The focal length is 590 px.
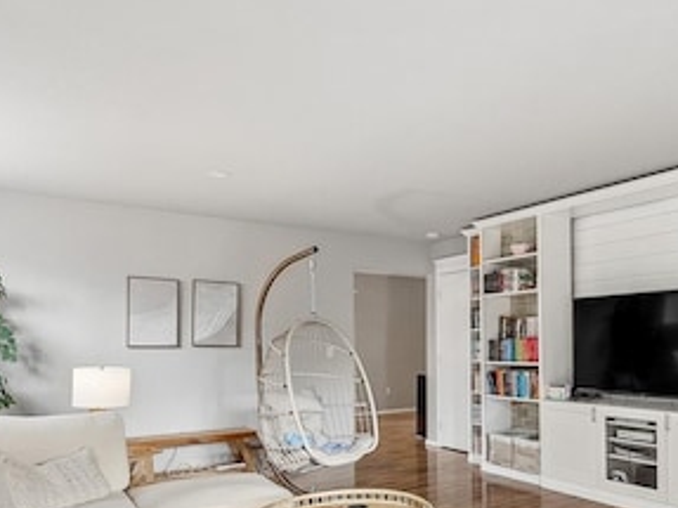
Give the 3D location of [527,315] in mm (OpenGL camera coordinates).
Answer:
(1746, -563, -5119)

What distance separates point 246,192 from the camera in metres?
4.91

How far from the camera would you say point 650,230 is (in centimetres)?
419

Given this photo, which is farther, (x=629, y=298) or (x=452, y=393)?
(x=452, y=393)

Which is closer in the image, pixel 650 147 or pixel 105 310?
pixel 650 147

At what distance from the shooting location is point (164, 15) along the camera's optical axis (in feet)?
8.00

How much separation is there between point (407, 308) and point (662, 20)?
7.99 meters

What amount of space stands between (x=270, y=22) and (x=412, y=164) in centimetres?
174

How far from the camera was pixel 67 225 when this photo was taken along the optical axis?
17.6 ft

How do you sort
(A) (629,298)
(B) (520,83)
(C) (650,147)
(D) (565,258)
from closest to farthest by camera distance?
(B) (520,83) → (C) (650,147) → (A) (629,298) → (D) (565,258)

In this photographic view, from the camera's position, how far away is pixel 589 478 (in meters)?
3.96

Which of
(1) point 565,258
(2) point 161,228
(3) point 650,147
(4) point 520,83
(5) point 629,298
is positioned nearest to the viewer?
(4) point 520,83

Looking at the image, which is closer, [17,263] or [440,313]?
[17,263]

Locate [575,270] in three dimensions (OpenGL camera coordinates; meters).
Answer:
(2.05, -0.14, -4.79)

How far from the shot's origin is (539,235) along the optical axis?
4719 mm

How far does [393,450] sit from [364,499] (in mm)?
3748

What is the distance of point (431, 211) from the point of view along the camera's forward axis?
17.5ft

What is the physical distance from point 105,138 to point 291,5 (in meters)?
1.94

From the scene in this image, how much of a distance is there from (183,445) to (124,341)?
1.01m

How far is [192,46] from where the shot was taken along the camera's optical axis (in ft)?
8.70

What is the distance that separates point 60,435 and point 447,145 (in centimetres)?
270

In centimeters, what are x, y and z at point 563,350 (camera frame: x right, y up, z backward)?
(190, -81, -462)

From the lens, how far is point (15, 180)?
4.92 meters
